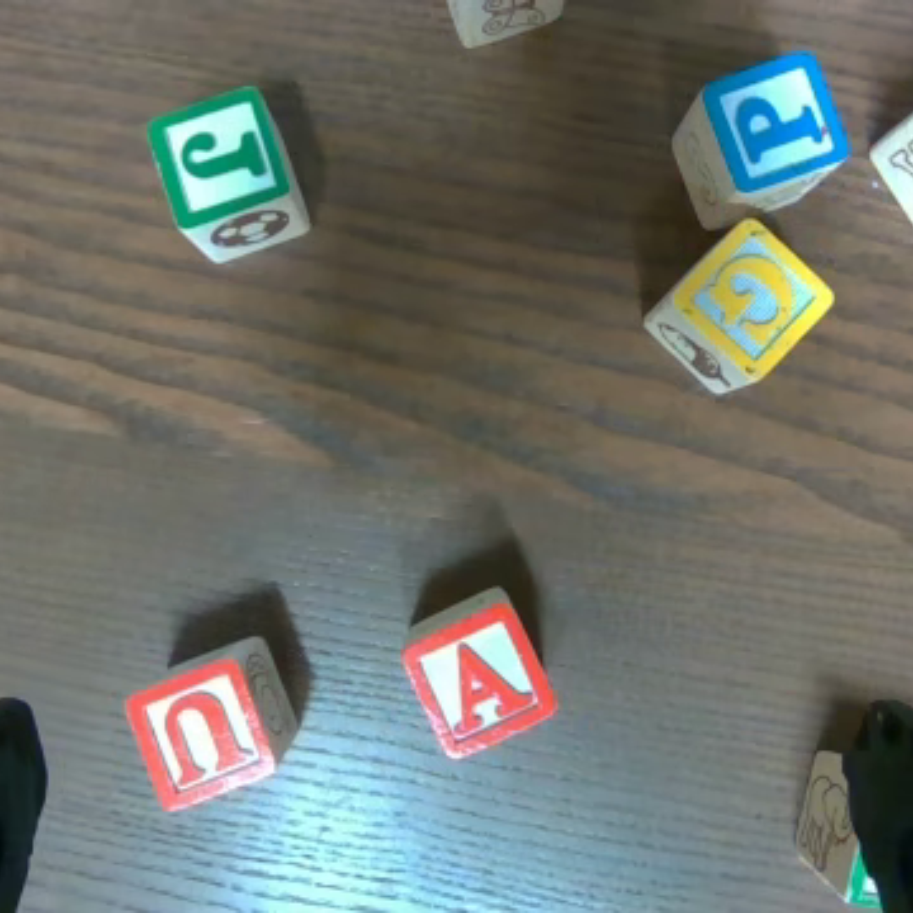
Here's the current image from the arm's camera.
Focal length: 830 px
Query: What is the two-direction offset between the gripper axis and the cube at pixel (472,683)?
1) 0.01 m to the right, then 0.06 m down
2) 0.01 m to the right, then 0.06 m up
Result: 1) 0.01 m to the right, then 0.06 m down
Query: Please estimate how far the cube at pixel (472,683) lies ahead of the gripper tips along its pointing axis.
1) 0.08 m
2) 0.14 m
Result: 1) 0.08 m
